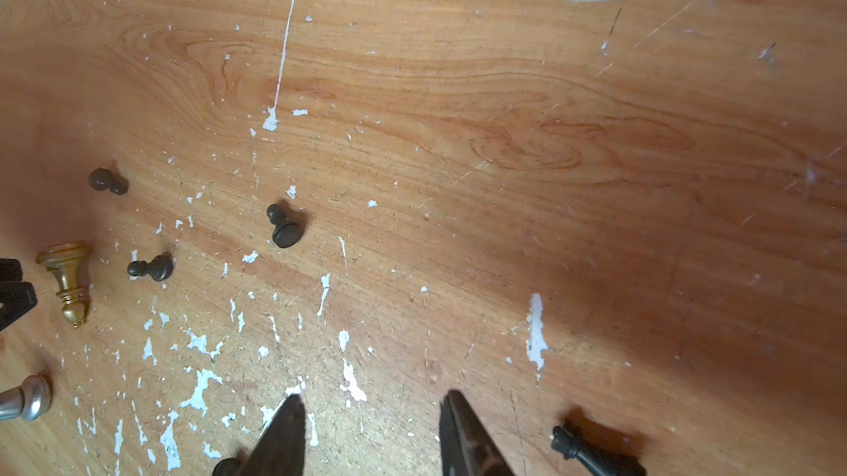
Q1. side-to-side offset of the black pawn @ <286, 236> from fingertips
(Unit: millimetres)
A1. left by 49

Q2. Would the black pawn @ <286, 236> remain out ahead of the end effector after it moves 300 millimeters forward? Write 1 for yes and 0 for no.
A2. 0

